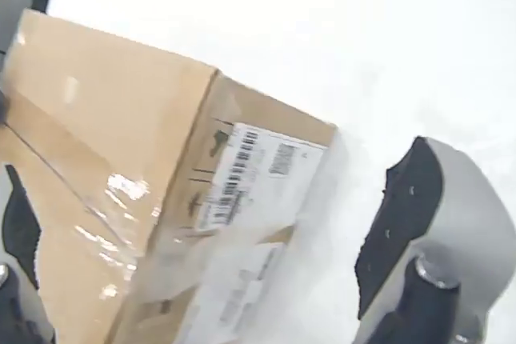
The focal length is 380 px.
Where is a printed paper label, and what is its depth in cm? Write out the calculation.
Location: (266, 171)
Opposite edges: (244, 227), (280, 134)
Span in the image = √((280 - 244)² + (227 - 134)²) = 100 px
True span ≈ 7.4 cm
Distance = focal length · true span / span in the image = 380 · 7.4 / 100 = 28.1 cm
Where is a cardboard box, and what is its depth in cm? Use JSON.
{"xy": [166, 180], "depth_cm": 22.1}
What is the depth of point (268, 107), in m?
0.25
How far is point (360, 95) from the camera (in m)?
0.32
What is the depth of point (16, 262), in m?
0.08
